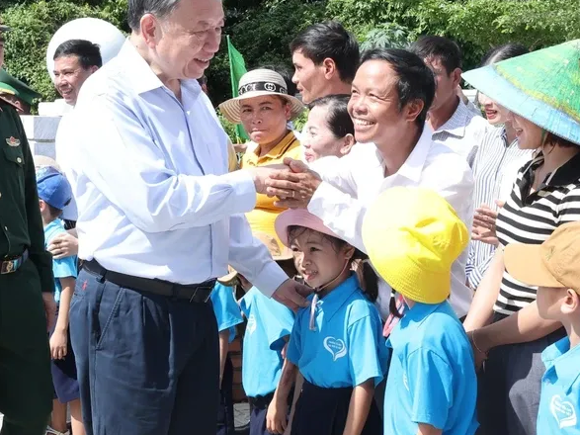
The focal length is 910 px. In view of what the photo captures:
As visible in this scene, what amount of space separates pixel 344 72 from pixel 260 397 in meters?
1.69

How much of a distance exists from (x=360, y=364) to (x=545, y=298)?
76 cm

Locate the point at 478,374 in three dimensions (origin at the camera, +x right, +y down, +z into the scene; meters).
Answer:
(0.61, 0.51, 2.98)

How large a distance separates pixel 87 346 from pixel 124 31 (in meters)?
17.8

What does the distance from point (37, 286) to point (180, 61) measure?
142 cm

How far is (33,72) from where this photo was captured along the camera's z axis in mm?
16764

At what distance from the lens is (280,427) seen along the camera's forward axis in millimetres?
3286

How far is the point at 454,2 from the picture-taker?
2039 centimetres

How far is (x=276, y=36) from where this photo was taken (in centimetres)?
2343

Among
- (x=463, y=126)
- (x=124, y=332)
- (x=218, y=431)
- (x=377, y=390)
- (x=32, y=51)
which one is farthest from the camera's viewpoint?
(x=32, y=51)

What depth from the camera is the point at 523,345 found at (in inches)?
109

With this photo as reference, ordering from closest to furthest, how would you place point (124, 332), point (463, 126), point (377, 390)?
point (124, 332) → point (377, 390) → point (463, 126)

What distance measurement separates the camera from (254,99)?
4.17m

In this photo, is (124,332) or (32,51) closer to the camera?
(124,332)

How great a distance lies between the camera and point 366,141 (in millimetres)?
3092

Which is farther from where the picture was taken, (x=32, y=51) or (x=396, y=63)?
(x=32, y=51)

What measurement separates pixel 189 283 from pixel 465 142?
217 centimetres

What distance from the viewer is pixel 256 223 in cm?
383

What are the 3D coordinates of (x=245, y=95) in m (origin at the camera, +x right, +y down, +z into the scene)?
(-0.20, -0.56, 4.18)

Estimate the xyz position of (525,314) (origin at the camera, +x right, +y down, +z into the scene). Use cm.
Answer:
(68, 28, 269)

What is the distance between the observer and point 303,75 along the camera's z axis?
14.4 ft

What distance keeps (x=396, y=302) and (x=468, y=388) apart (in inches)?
15.1

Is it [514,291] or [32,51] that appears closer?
[514,291]
